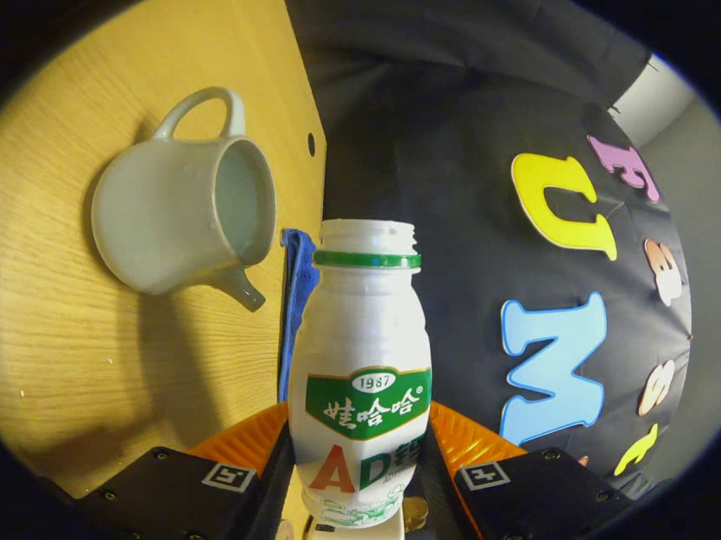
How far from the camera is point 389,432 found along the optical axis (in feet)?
0.254

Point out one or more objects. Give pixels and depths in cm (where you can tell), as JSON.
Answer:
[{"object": "bottle", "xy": [361, 354], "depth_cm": 7.7}, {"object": "teapot", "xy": [180, 216]}, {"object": "wall", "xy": [457, 96], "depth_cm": 54.6}, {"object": "coaster", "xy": [295, 311]}, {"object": "table", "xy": [59, 329]}]

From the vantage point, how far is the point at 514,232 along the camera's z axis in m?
0.491

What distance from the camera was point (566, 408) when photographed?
0.373 meters

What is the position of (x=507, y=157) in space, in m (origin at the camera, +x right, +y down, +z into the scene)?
(0.356, -0.315, 0.547)

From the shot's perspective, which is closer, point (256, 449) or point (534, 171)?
point (256, 449)

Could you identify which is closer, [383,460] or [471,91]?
[383,460]

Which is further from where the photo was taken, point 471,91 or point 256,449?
point 471,91

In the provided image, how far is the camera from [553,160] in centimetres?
53.2

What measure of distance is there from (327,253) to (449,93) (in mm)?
732

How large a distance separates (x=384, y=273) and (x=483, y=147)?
0.655m

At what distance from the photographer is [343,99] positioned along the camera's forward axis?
0.553 meters

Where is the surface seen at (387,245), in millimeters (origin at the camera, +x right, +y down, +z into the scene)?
(8, -9, 84)

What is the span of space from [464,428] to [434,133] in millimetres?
682

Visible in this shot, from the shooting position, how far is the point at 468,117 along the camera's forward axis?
1.846 feet

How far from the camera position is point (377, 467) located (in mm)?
78

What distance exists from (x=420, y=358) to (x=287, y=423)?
0.069m

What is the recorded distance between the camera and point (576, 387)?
0.382 meters
